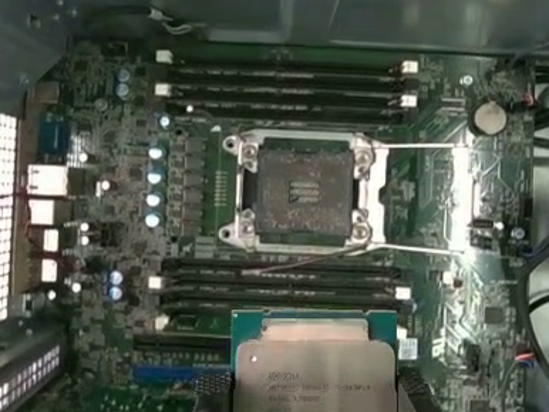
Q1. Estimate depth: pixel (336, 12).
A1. ~281 mm

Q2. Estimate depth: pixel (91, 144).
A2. ~351 mm

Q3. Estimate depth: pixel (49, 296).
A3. ~340 mm

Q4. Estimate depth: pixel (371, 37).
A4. ~323 mm

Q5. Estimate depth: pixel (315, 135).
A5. ~349 mm

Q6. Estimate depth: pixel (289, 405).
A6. ~153 mm

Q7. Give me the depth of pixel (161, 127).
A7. ~348 mm

